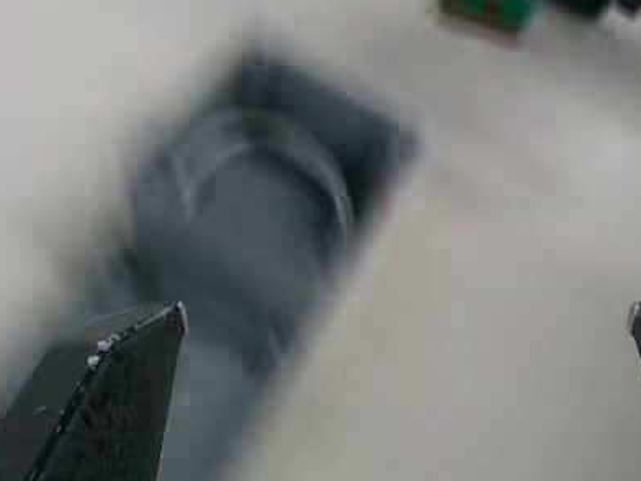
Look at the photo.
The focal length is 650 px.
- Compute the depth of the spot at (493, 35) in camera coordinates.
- 13.1 in
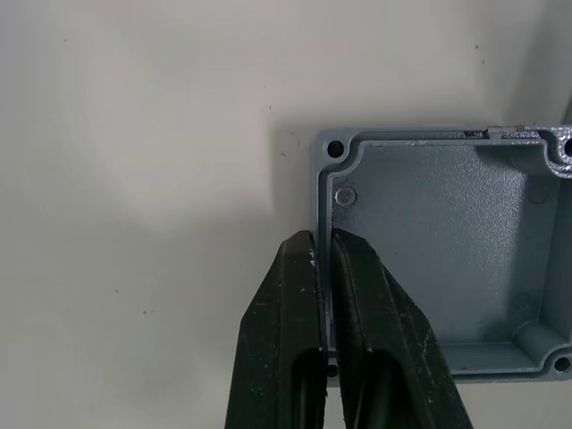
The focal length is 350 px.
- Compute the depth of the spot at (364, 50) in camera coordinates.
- 3.7 in
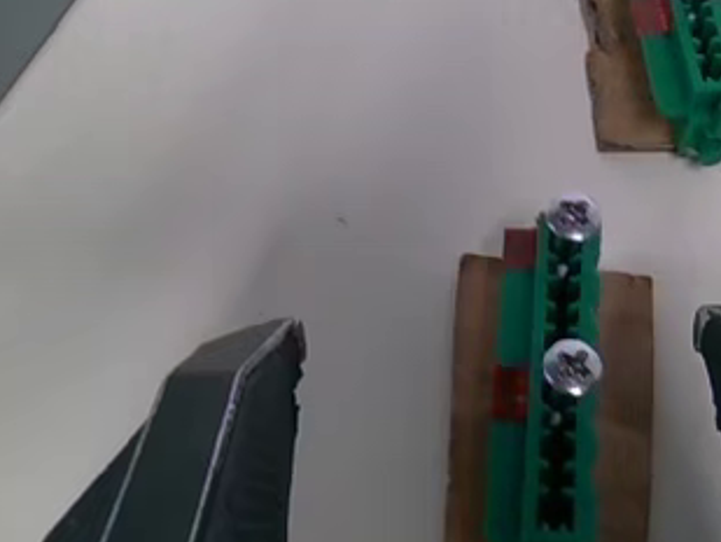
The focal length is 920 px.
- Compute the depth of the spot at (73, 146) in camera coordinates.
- 5.6 in
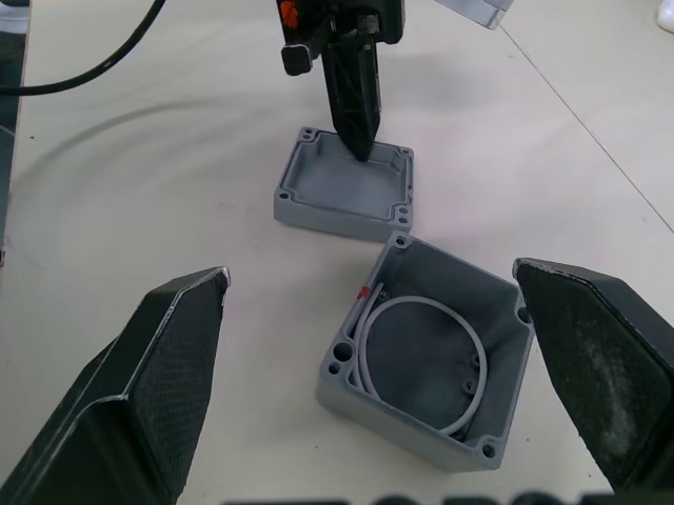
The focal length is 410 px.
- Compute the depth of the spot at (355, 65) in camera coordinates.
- 8.1 in
